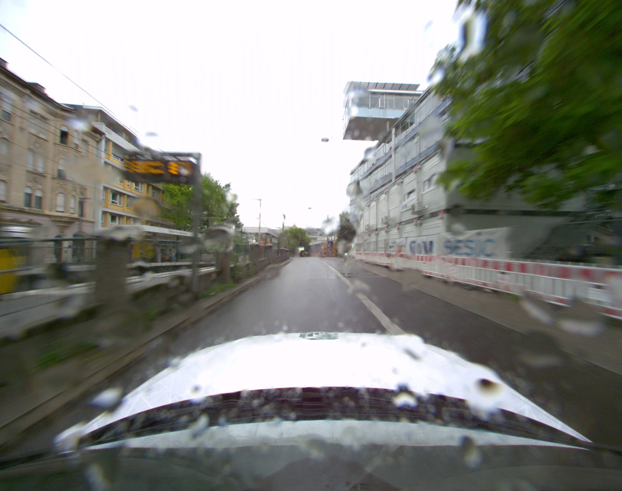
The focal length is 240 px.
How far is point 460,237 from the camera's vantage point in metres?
8.68

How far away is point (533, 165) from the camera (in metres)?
8.40

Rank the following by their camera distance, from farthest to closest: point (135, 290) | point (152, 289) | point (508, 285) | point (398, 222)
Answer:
1. point (398, 222)
2. point (508, 285)
3. point (152, 289)
4. point (135, 290)

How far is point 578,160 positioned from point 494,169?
1987 mm

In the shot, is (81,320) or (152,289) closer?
(81,320)

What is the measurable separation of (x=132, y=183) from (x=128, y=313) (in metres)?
4.00

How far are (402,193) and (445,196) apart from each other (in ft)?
15.3

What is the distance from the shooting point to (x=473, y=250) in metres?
8.03

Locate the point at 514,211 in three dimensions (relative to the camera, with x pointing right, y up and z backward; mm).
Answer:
(8625, 1443, -9878)

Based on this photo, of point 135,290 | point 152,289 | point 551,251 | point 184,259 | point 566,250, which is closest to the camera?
point 135,290

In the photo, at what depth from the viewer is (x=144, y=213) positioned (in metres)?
42.1

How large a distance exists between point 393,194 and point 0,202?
56.8 feet

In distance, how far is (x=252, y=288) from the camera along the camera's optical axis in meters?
8.43

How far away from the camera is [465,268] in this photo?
8.30 meters

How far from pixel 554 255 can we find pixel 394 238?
7.34 metres

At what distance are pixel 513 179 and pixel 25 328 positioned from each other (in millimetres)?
13412

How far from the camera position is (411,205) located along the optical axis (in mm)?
12002

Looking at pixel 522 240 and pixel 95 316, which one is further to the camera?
pixel 522 240

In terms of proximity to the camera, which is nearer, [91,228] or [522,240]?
[91,228]

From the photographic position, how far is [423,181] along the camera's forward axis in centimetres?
1192

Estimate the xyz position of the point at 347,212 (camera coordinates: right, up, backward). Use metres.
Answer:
(10.05, 8.88, -63.73)

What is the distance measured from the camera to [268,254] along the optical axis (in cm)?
1696

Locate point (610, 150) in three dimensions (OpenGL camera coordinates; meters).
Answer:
(6.14, 1.91, -4.71)
